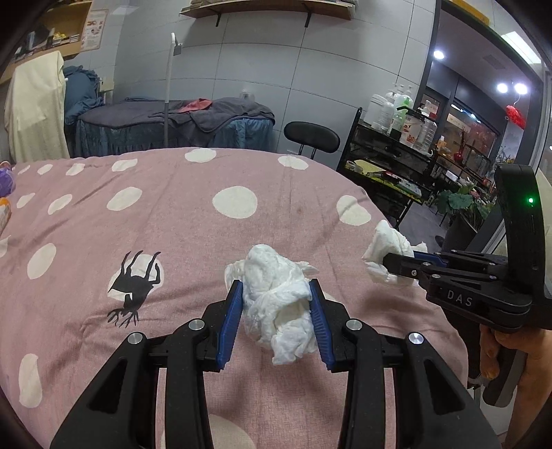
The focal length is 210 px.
**Which one is closer up, the point at (188, 340) or the point at (262, 383)?**
point at (188, 340)

**At what distance from the camera does the crumpled tissue wad at (276, 294) appear in centimetres?**
11.3

**How far off is the point at (308, 394) from whoever took this picture in centimetres?**
12.3

**How far is the point at (241, 85) from me, looking through this camera in centimetres?**
118.2

**what depth is the point at (225, 79) at
Use centimetres.**
118.7

**Can you tell how far the point at (336, 90) is from the camera in centimetres?**
100.3

